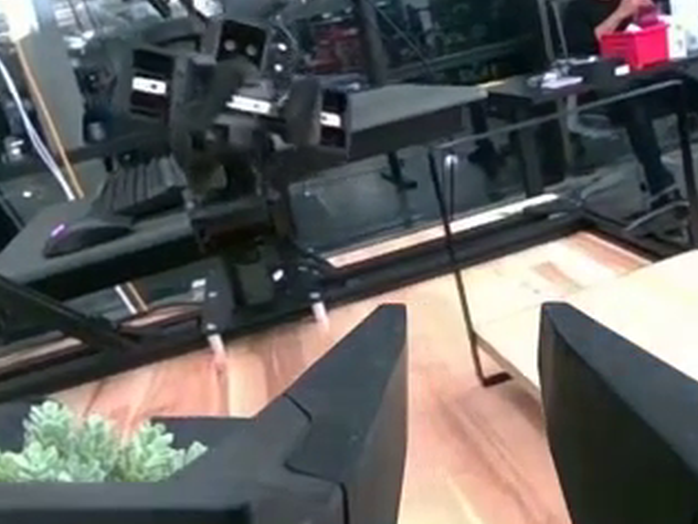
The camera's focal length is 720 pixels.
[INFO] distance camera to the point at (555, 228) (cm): 79.2
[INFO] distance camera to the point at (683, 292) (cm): 48.1
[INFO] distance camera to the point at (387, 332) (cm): 9.4
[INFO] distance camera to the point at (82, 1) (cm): 335.0
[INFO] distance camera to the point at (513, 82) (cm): 272.2
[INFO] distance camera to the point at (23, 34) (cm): 334.8
